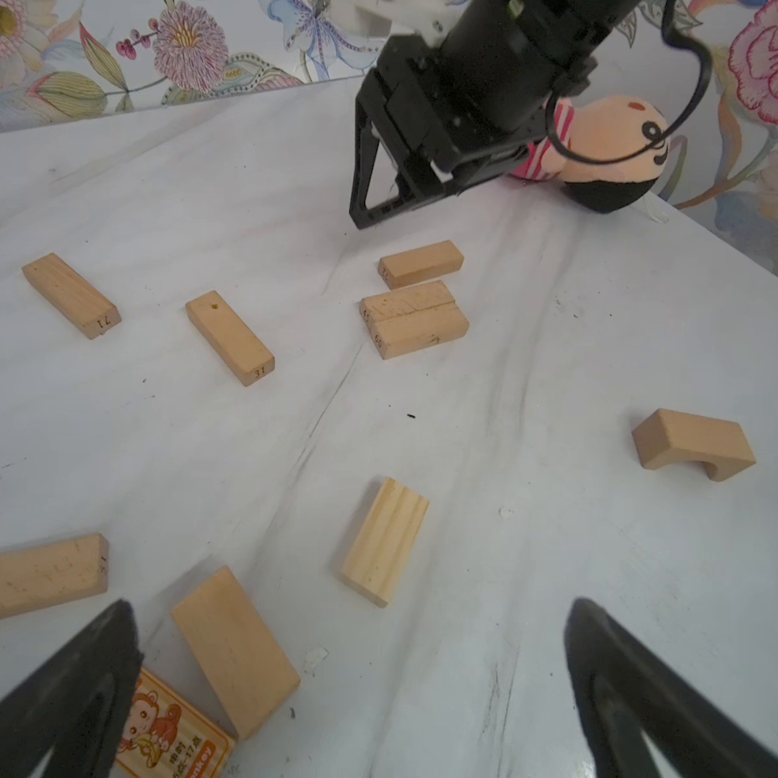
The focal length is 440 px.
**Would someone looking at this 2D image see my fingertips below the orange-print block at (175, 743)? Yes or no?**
no

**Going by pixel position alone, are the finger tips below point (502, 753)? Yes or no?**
no

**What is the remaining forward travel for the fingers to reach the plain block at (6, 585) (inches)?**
~3.3 inches

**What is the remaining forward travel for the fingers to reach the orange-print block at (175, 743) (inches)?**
~1.5 inches

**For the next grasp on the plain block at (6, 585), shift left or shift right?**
left

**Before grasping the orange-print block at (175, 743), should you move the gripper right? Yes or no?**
no

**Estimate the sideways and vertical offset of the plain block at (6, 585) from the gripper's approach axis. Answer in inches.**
left: 6.4 inches; down: 3.4 inches

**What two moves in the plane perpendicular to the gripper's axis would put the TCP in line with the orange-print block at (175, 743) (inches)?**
left: 2.9 inches; down: 4.8 inches

